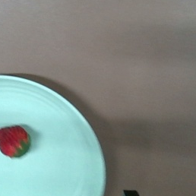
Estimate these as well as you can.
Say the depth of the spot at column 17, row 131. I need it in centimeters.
28.3 centimeters

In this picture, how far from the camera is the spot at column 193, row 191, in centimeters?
32.4 centimeters

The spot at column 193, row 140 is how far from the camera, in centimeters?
30.9 centimeters

